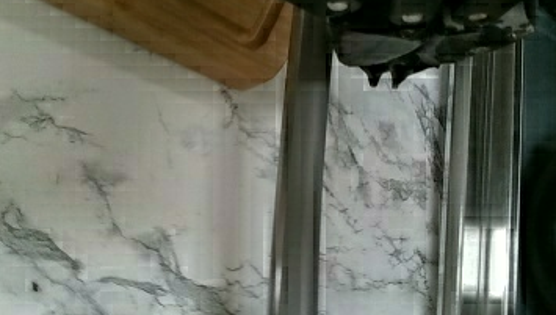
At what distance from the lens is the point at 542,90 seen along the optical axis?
13.95 inches

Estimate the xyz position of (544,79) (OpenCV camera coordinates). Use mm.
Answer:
(200, -59, 357)

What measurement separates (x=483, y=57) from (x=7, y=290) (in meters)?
0.303

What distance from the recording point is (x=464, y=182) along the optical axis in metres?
0.318

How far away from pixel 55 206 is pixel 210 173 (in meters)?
0.071

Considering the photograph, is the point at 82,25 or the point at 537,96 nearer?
the point at 82,25

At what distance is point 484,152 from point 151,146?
212mm

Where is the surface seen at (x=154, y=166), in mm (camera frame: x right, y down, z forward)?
(-58, 4, 229)

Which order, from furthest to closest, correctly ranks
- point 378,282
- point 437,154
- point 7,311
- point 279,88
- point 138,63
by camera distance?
point 437,154 → point 378,282 → point 279,88 → point 138,63 → point 7,311

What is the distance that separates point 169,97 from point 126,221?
0.061 meters

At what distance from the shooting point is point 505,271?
292mm

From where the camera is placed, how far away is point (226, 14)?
0.231 m

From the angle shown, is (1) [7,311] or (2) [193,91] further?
(2) [193,91]

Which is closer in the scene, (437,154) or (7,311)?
(7,311)

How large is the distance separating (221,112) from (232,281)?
8.6 centimetres

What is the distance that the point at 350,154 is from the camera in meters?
0.295

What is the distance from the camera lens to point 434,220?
13.03 inches

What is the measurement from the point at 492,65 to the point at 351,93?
102 millimetres

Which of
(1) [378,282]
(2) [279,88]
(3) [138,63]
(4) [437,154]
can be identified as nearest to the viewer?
(3) [138,63]

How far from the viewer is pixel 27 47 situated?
202mm

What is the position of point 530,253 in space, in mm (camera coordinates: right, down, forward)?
(165, 63, 309)

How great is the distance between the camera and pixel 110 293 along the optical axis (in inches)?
8.49

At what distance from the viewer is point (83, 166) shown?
0.212 metres
